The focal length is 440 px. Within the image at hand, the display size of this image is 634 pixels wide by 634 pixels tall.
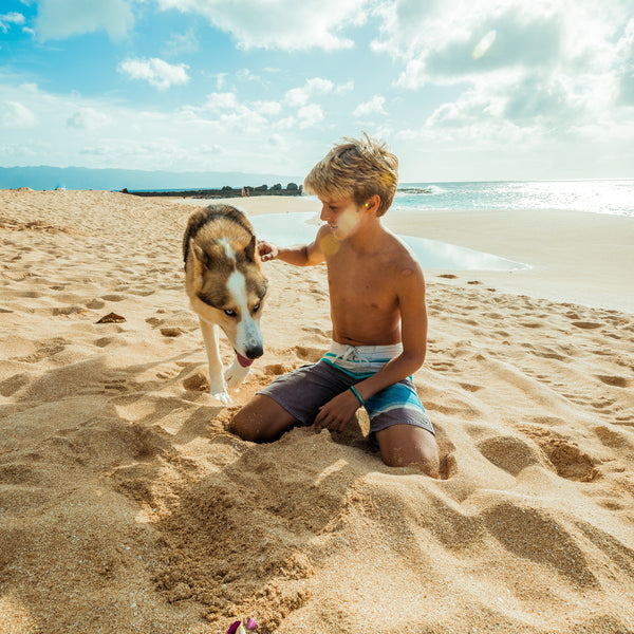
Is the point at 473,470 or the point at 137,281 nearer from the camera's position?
the point at 473,470

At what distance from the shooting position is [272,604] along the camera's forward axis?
1360 millimetres

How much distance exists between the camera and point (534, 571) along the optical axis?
5.25 feet

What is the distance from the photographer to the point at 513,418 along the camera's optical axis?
2.96 m

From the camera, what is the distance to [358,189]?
2.63 meters

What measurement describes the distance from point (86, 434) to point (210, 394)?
3.33ft

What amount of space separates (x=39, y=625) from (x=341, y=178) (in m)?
2.37

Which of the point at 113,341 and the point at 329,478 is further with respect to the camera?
the point at 113,341

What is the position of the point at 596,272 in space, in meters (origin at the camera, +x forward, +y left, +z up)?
(8.55, -5.49, 0.88)

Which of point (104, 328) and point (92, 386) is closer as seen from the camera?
point (92, 386)

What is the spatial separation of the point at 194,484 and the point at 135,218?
15945mm

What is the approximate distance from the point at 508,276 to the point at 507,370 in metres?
5.23

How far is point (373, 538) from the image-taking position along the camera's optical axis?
5.44 feet

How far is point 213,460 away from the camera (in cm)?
214

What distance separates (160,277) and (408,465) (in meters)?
5.34

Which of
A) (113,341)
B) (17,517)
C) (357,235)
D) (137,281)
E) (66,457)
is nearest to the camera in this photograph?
(17,517)

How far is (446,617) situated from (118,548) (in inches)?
44.3

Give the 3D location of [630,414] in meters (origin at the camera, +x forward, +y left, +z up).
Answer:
(3.01, -2.17, -0.68)

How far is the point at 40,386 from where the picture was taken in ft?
9.21

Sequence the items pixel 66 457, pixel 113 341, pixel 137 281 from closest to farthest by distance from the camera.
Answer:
pixel 66 457 → pixel 113 341 → pixel 137 281

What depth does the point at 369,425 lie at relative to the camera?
2.69m

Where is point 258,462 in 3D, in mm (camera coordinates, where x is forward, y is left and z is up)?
(2146, 289, -717)

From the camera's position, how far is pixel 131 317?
14.6 feet
